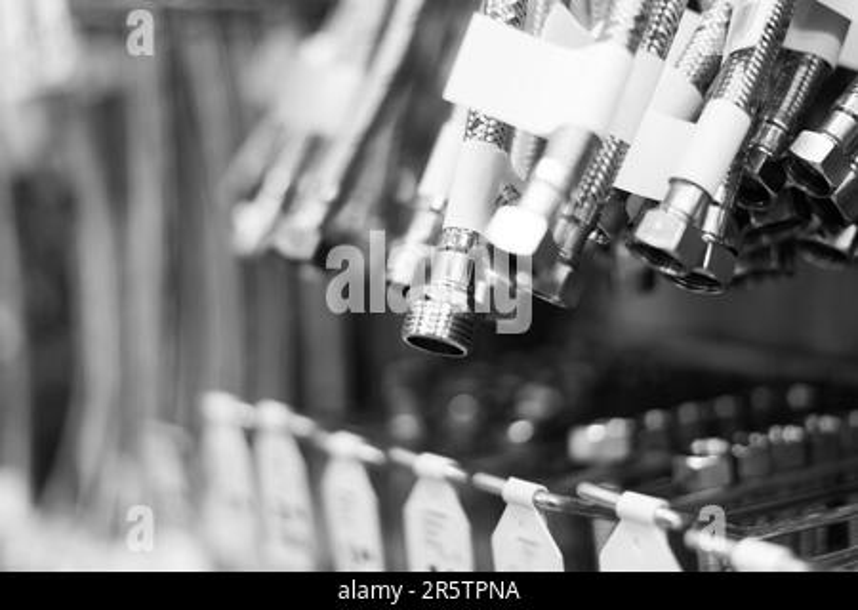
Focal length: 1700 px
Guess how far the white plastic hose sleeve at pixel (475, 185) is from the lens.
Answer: Roughly 61.5 centimeters.
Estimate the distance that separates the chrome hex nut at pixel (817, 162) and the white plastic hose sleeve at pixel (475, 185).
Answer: Roughly 12.1 centimeters.
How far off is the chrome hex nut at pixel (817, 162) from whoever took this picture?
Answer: Roughly 59.2 centimeters.
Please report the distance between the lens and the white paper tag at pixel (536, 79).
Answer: Looks like 59.9 centimeters.
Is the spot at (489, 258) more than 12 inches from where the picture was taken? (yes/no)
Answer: yes
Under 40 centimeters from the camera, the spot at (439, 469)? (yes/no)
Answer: no
